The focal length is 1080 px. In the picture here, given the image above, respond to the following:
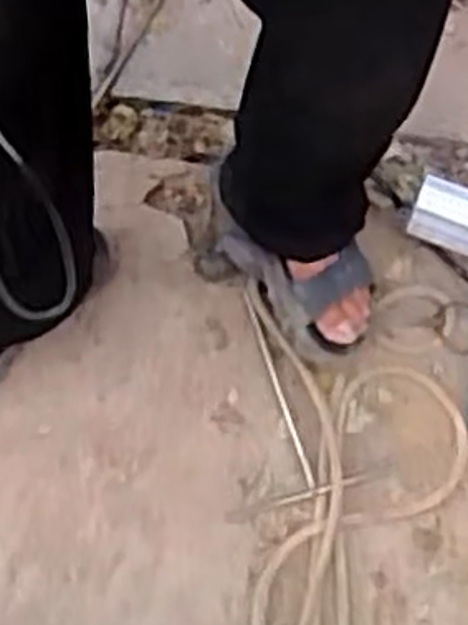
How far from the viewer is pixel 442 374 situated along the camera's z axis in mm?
1173

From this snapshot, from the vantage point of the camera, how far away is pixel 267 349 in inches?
46.14

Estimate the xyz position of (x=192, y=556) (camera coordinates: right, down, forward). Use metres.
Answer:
(-0.039, 0.235, 1.100)

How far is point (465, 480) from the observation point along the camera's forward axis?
44.48 inches

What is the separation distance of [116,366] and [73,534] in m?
0.176

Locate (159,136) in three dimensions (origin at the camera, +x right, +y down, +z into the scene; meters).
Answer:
(-0.090, -0.213, 1.293)

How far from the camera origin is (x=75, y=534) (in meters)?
1.107

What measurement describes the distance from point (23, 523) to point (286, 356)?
31.1 cm

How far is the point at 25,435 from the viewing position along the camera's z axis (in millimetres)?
1139

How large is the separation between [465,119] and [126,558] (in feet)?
2.104

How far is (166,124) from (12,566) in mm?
527

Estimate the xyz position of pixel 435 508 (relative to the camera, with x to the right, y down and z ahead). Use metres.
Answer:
(0.205, 0.196, 1.119)

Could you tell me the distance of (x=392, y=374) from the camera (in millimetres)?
1170

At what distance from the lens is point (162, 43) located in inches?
51.67

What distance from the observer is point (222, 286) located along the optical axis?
1.199m

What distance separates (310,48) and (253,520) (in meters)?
0.546

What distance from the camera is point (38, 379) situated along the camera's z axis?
1.160m
